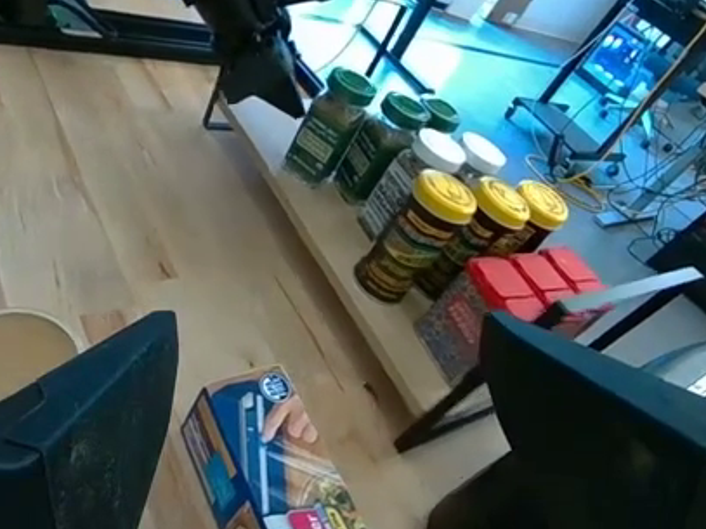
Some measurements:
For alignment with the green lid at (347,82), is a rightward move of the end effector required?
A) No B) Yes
B
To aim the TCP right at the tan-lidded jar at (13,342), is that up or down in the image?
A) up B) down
B
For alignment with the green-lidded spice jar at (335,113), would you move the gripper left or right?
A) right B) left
A
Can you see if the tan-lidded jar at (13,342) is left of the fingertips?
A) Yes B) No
A
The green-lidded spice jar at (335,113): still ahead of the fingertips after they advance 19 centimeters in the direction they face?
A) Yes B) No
A
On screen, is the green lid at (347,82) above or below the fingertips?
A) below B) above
B
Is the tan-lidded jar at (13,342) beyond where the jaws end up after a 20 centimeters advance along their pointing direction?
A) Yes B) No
B
